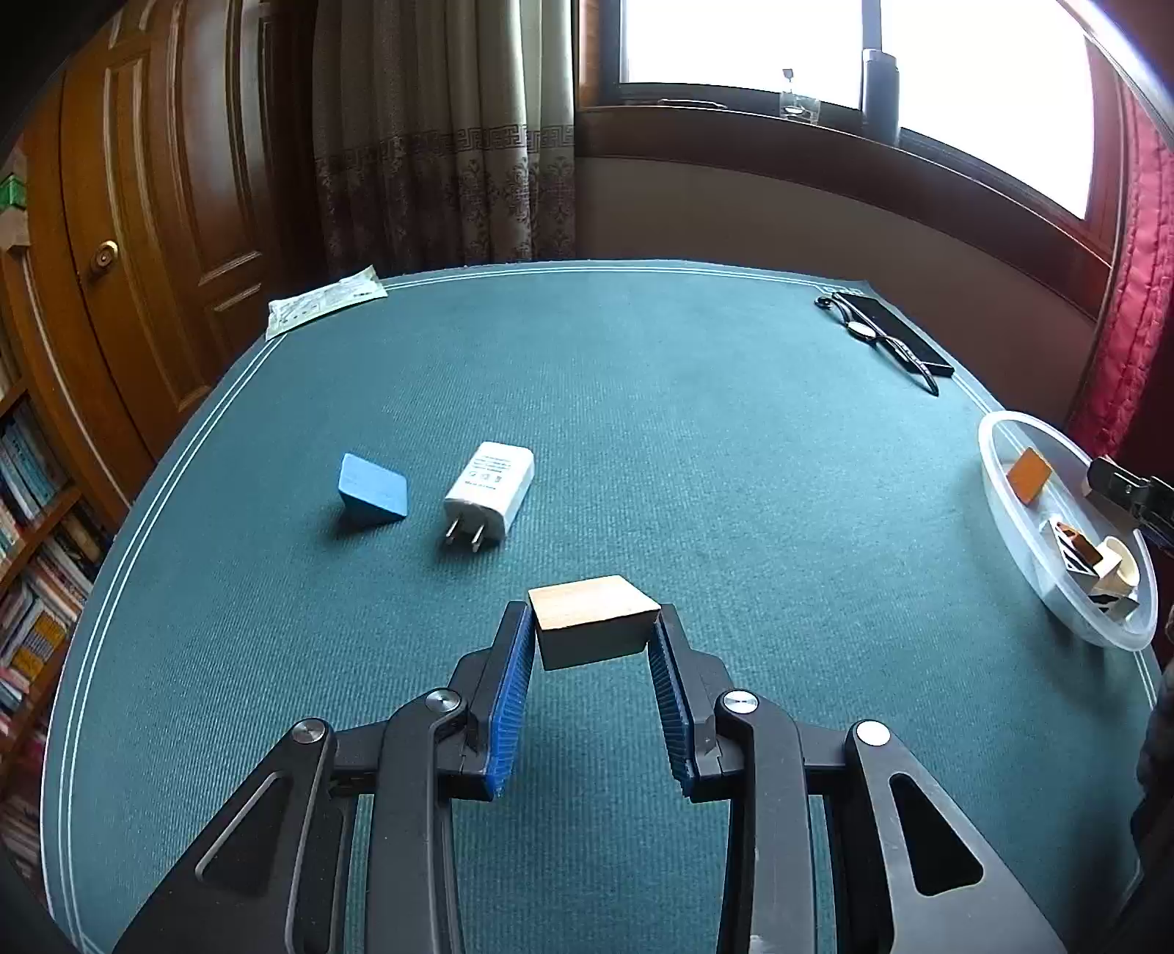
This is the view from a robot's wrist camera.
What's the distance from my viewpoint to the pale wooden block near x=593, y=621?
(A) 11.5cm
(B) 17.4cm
(A) 11.5cm

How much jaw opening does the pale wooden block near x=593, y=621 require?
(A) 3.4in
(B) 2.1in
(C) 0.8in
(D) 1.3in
(D) 1.3in

